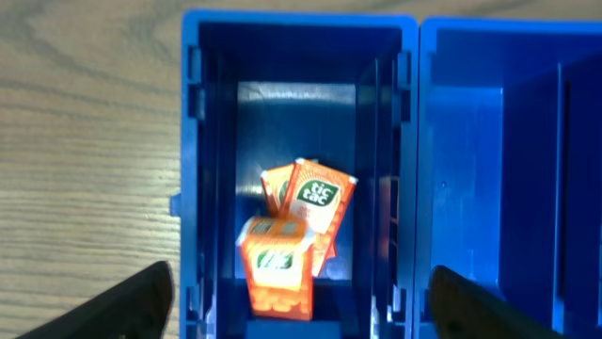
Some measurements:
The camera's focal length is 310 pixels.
What is the depth gap between the gripper fingertips and the orange box at pixel (275, 241), along the approach direction only? Answer: 5 cm
How far would the fingers have to move in a straight line to touch the blue three-compartment tray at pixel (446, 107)? Answer: 17 cm
Tell me whether the orange box at pixel (275, 241) is left or right of the end effector. Answer: Left
